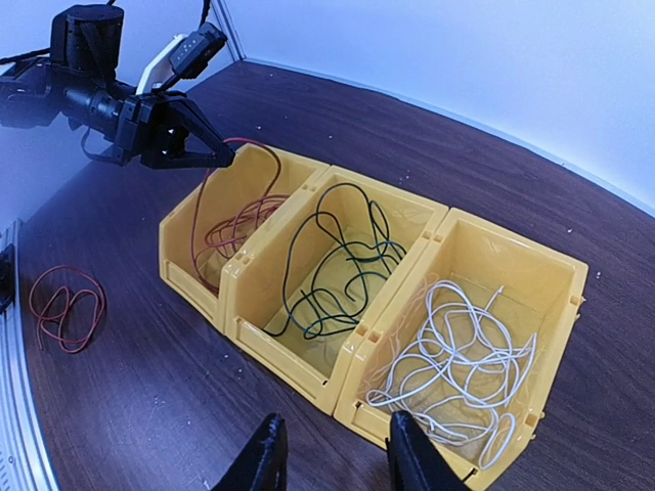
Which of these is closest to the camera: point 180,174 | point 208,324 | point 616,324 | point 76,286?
point 616,324

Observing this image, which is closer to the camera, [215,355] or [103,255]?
[215,355]

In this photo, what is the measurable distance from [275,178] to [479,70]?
1.014 feet

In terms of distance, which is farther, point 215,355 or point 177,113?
point 215,355

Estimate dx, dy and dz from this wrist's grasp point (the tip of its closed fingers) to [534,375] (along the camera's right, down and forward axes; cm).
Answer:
(12.7, 3.0, 9.2)

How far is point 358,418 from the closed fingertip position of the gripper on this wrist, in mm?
143

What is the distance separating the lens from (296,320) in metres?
0.317

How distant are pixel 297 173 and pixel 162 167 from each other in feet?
0.447

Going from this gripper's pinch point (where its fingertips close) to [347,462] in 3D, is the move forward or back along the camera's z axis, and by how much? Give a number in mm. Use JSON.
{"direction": "forward", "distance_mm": 141}

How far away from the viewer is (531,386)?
181 mm

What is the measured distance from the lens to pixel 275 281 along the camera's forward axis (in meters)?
0.305

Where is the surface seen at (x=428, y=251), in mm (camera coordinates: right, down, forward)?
(69, 6, 244)

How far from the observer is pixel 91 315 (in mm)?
376

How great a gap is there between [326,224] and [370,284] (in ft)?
0.233

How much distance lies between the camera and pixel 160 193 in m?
0.496

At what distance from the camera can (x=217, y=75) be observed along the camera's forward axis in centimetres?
75.8

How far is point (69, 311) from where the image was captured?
15.34 inches

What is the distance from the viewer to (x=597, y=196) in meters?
0.330

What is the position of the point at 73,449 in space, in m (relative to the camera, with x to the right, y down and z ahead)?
(-0.290, 0.231, 0.264)

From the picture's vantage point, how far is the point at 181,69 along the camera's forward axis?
256 mm

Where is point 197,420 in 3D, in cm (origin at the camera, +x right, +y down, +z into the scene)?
(-12.4, 16.3, 27.4)

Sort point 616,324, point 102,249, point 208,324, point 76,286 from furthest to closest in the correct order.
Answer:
1. point 102,249
2. point 76,286
3. point 208,324
4. point 616,324

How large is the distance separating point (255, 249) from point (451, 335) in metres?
0.179

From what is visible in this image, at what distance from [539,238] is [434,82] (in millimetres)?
295

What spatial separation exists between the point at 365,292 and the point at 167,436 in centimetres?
23.7

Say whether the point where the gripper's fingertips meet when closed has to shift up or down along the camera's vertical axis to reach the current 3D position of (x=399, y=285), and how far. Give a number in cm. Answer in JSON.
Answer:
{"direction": "up", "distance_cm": 2.6}

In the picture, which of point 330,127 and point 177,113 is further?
point 330,127
